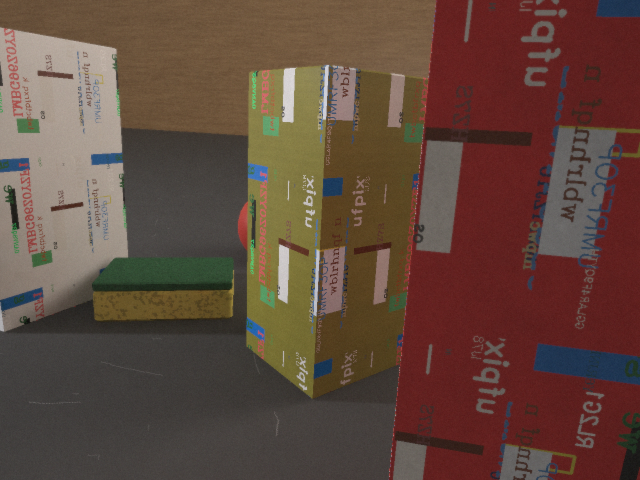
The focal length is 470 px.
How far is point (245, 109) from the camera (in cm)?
294.7
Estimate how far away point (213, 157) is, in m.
1.44
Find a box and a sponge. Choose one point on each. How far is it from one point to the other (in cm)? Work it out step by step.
Box: at (331, 219), depth ≈ 21.3 cm
Sponge: at (164, 289), depth ≈ 30.4 cm
Gap across the image ≈ 11.3 cm
Depth gap = 30.4 − 21.3 = 9.1 cm
Total distance = √(gap across the image² + depth gap²) = √(11.3² + 9.1²) = 14.5 cm
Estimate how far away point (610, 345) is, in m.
0.09
